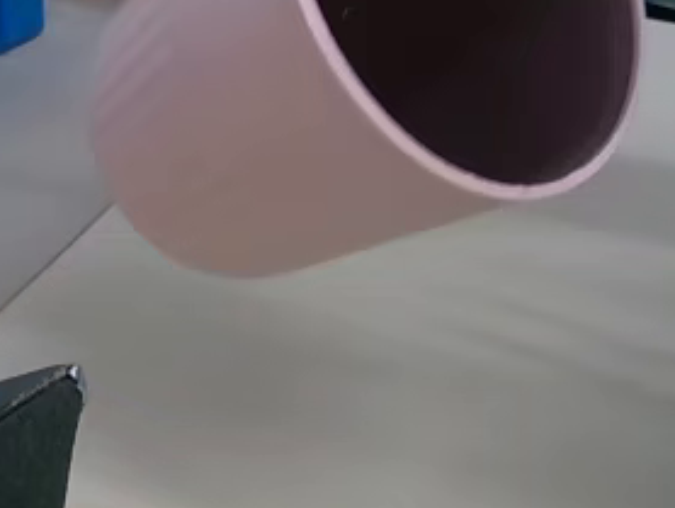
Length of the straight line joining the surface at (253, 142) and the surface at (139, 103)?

34 millimeters

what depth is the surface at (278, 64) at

153 millimeters

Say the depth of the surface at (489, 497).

310 millimeters

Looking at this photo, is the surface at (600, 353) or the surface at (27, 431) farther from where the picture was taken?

the surface at (600, 353)

